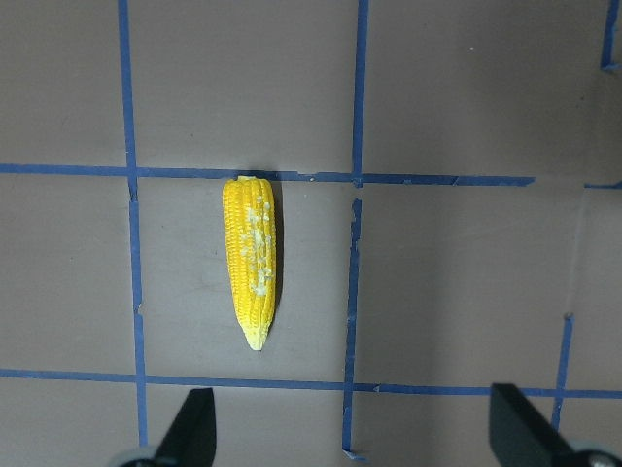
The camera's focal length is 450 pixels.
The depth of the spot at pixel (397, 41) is 44.9 cm.
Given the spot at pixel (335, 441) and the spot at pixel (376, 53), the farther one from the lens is the spot at pixel (335, 441).
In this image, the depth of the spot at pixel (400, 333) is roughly 50.7 cm.
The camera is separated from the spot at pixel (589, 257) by 48.5 cm.
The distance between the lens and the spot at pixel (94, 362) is 52.3 cm.
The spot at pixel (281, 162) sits 47.5 cm from the camera.
